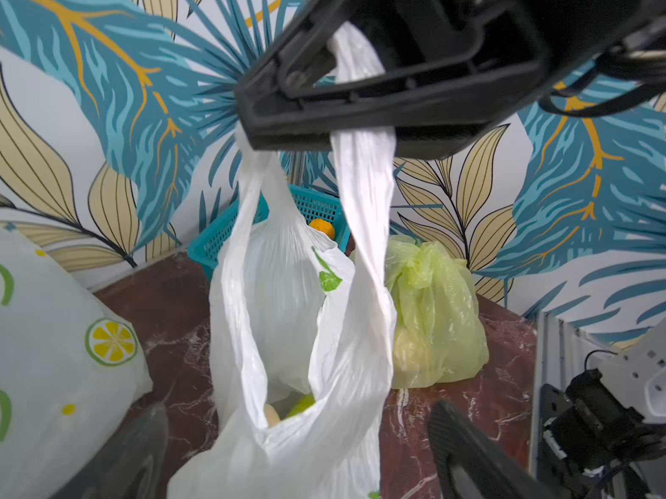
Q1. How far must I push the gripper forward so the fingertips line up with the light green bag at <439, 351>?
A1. 25.3 centimeters

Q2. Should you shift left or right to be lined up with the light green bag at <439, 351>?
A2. Right

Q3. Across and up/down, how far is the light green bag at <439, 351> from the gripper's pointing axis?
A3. 21.0 centimeters to the right; 23.0 centimeters down

